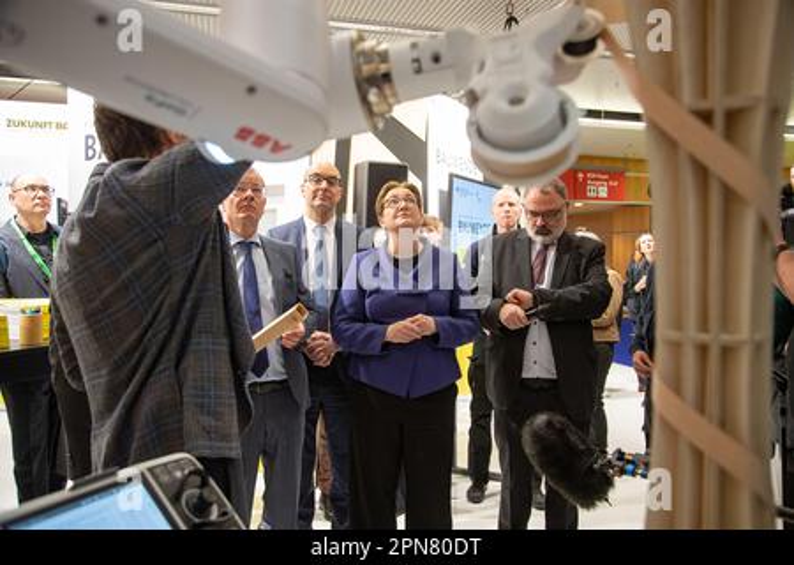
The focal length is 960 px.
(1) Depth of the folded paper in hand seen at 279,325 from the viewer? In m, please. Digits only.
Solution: 3.8
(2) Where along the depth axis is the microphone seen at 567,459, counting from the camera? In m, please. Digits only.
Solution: 2.5
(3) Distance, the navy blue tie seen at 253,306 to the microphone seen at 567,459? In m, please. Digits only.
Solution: 2.0
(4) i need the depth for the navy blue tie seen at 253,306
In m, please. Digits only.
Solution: 4.1
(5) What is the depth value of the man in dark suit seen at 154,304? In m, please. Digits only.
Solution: 2.6
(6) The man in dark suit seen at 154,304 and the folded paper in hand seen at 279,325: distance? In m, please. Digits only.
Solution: 1.2
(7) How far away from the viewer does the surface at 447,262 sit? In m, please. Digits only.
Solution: 4.1
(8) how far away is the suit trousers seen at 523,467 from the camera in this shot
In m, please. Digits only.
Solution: 4.2
